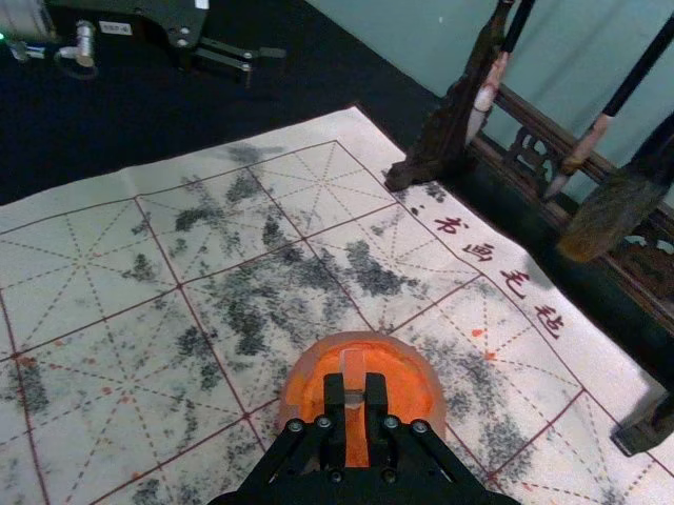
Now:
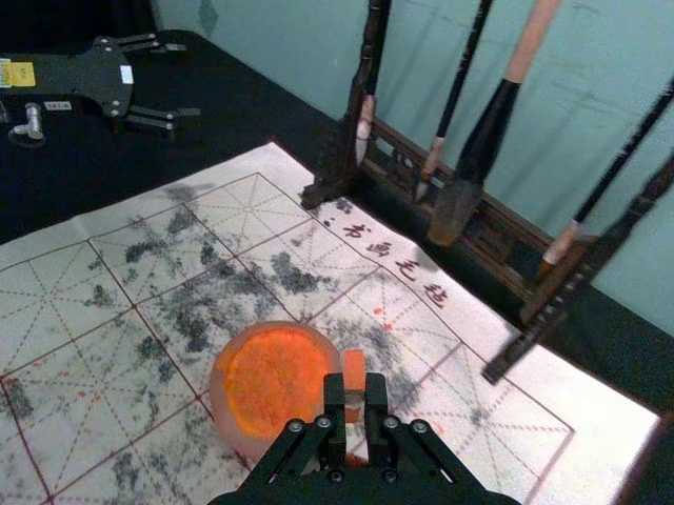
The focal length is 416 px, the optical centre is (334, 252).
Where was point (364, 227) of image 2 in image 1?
[461, 222]
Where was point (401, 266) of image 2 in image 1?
[508, 278]
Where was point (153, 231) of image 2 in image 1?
[209, 196]
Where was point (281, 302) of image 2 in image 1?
[356, 304]
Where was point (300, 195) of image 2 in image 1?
[385, 173]
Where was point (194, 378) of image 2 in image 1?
[243, 389]
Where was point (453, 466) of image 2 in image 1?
on the gripper
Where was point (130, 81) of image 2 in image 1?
[204, 6]
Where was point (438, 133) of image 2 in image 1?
[606, 109]
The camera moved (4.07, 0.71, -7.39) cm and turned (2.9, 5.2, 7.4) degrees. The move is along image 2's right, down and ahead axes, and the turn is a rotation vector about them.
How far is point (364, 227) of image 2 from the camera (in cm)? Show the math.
Same point in image 1: (461, 222)
Lens distortion: small
Without the rotation = (461, 222) rotated by (-2.9, -5.2, -7.4) degrees = (417, 230)
Parallax in x = 417 - 364 = 53 px
Pixels from centre = 417 - 334 = 83 px
Depth = (focal length * move right - pixels from centre * move ahead) / parallax = (416 * 4.07 - 83 * (-7.39)) / 53 = (1693.12 - (-613.37)) / 53 = 2306.49 / 53 = 43.5 cm
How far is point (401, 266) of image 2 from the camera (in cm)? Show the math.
Same point in image 1: (508, 278)
Lens distortion: small
Without the rotation = (508, 278) rotated by (-2.9, -5.2, -7.4) degrees = (469, 278)
Parallax in x = 469 - 401 = 68 px
Pixels from centre = 469 - 334 = 135 px
Depth = (focal length * move right - pixels from centre * move ahead) / parallax = (416 * 4.07 - 135 * (-7.39)) / 68 = (1693.12 - (-997.65)) / 68 = 2690.77 / 68 = 39.6 cm
